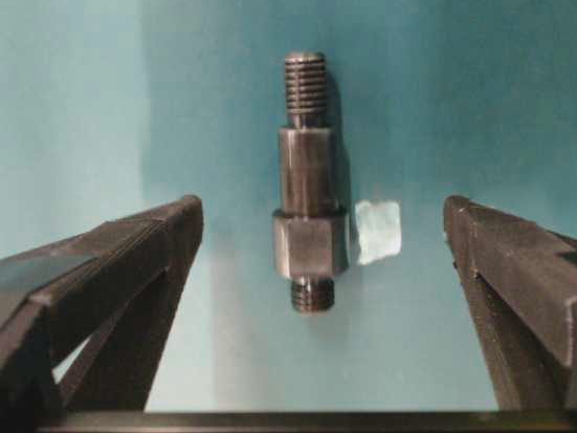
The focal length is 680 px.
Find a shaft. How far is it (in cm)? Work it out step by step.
Pixel: (308, 172)
Edges: (303, 53), (314, 312)
Span in the image = sqrt((314 - 303)^2 + (312 - 53)^2) = 259 px
Actual span ≈ 6.5 cm
Depth = focal length * actual span / span in the image = 680 * 6.5 / 259 = 17.1 cm
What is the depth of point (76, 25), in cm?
16.6
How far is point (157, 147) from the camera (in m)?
0.174
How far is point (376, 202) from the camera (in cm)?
17.8
